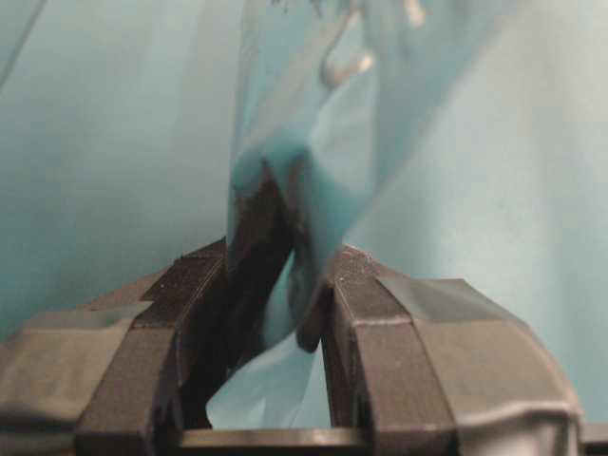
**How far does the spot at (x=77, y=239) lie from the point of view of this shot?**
0.178 meters.

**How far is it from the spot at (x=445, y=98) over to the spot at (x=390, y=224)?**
0.060 meters.

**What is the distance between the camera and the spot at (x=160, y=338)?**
0.081 meters.

